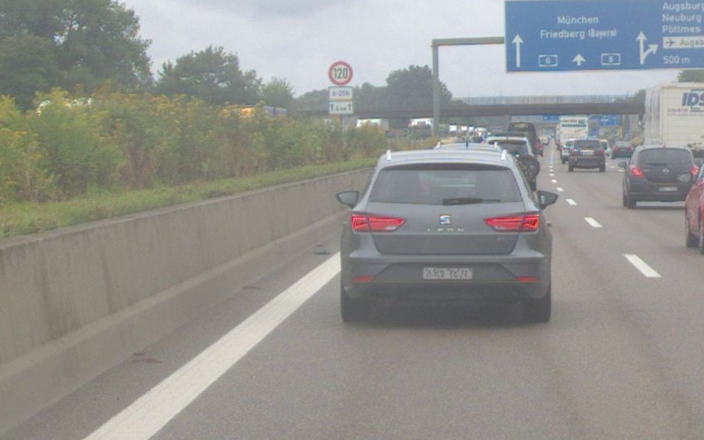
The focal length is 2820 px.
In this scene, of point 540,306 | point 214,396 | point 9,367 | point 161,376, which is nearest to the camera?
point 9,367

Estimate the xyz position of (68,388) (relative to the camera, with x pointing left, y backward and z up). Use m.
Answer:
(1.57, -15.76, -0.93)

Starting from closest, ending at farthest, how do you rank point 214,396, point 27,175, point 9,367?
point 9,367
point 214,396
point 27,175

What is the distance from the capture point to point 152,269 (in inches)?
797

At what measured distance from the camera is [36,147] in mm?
26537

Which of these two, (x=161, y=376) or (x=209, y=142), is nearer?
(x=161, y=376)

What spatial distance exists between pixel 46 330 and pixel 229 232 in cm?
1028

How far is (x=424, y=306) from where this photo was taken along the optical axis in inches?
834

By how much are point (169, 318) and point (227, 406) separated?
4.43 metres

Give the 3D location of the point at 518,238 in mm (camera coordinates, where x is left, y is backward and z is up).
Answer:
(-1254, -21185, -140)

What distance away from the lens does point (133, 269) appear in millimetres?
19478

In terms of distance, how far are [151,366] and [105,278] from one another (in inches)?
30.2

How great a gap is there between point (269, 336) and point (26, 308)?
6498 mm

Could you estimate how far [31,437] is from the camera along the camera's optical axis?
561 inches

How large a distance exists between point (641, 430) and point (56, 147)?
13.3m

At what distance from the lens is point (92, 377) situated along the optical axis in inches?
660

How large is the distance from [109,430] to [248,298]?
1134 centimetres

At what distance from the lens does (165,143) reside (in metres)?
36.1

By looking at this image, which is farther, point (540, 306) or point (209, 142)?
point (209, 142)

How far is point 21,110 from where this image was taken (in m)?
29.8

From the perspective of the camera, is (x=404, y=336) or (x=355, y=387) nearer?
(x=355, y=387)

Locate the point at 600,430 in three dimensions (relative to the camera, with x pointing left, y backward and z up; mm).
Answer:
(-1284, -14550, -1080)

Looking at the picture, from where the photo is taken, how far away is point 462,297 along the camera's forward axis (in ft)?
69.5
